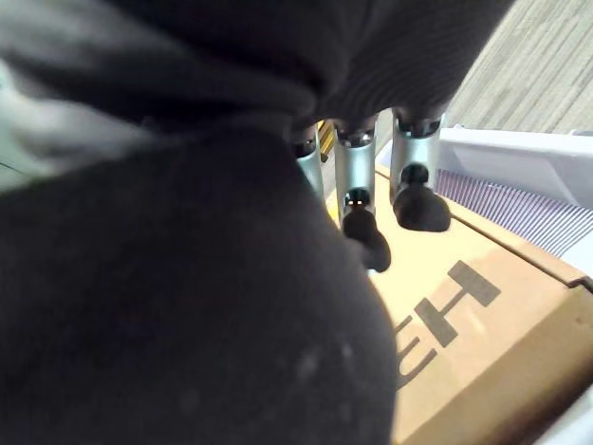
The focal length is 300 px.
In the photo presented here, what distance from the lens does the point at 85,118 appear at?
0.050 metres

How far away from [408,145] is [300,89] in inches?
2.81

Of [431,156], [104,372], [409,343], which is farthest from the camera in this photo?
[409,343]

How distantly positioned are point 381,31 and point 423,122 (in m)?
0.054

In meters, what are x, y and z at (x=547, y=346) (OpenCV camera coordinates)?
(0.154, 0.077, 0.187)

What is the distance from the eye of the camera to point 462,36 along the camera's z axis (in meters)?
0.072

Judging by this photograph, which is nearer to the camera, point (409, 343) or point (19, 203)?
point (19, 203)

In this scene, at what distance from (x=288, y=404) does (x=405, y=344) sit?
0.211 m

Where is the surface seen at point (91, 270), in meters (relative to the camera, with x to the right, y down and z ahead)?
(-0.031, 0.007, 0.044)

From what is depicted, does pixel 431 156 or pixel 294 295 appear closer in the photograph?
pixel 294 295

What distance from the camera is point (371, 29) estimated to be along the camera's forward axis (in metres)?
0.063

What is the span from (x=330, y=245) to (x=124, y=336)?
0.039m

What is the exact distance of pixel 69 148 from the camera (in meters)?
0.051

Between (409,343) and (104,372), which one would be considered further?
(409,343)

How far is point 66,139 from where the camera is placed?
0.051 m

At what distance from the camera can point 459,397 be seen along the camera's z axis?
191 mm

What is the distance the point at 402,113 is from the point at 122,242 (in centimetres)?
9.7

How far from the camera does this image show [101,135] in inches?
2.01

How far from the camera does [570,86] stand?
0.842 meters

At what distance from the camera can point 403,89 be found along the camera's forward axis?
0.287ft

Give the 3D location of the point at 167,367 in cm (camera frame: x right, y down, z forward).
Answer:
(-1.8, 2.1, 4.1)

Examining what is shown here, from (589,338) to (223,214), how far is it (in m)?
0.248

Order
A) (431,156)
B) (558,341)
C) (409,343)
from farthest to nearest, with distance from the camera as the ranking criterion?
(409,343)
(558,341)
(431,156)
